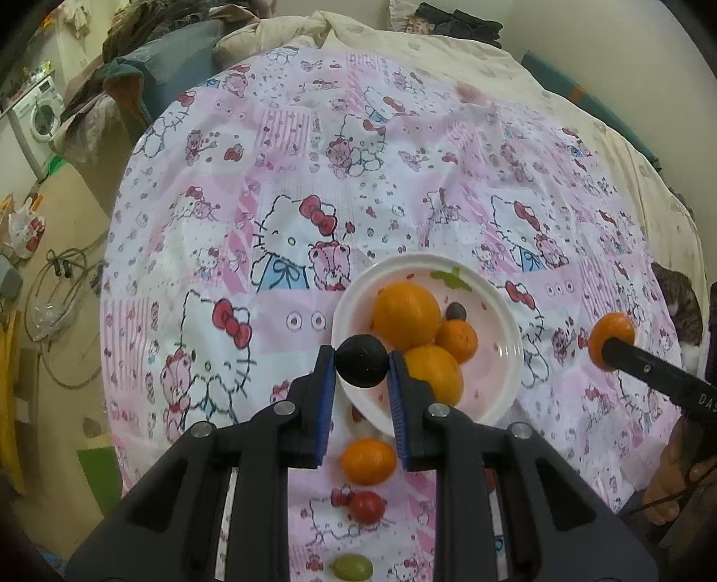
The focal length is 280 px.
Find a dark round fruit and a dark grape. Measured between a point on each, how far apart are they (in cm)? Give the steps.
Dark round fruit: pixel (362, 361), depth ≈ 10.9 cm
Dark grape: pixel (456, 310), depth ≈ 27.6 cm
Offset across the image ≈ 10.0 cm
Depth offset = 27.6 − 10.9 = 16.7 cm
Total distance = √(offset across the image² + depth offset²) = √(10.0² + 16.7²) = 19.5 cm
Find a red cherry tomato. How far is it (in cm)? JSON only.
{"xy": [368, 507], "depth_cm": 16.8}
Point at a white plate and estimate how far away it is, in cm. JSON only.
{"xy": [502, 390], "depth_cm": 23.4}
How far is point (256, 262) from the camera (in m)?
0.263
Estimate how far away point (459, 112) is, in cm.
42.2
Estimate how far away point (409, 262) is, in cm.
29.1
